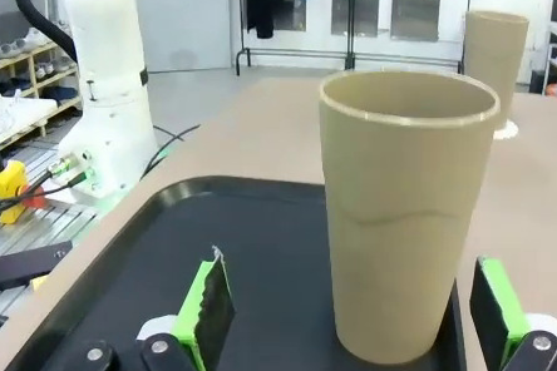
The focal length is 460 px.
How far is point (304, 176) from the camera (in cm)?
46.4
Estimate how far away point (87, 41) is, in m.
0.564
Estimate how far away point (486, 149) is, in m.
0.193
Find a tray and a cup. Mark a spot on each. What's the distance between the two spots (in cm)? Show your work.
Tray: pixel (285, 364), depth ≈ 24.3 cm
Cup: pixel (405, 134), depth ≈ 17.4 cm
Difference in the image plane ≈ 14.4 cm
Depth difference = 24.3 - 17.4 = 6.9 cm
Straight-line distance = √(difference in the image plane² + depth difference²) = √(14.4² + 6.9²) = 16.0 cm
